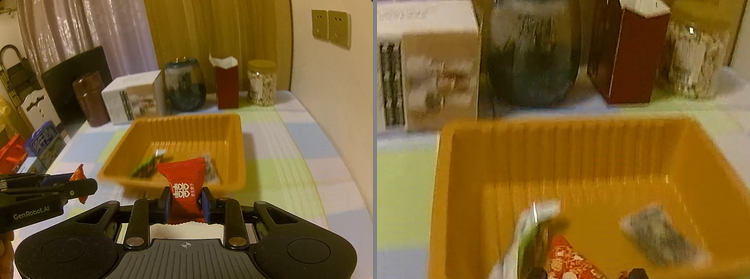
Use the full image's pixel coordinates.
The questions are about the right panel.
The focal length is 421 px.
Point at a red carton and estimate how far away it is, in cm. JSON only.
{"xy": [627, 43], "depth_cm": 51.9}
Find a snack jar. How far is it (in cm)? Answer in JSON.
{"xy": [696, 51], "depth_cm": 57.9}
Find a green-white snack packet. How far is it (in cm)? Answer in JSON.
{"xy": [525, 242], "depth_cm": 33.2}
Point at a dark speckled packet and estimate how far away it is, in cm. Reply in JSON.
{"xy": [660, 239], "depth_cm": 36.2}
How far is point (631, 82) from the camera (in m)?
0.561
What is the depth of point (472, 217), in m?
0.373
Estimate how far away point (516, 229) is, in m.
0.373
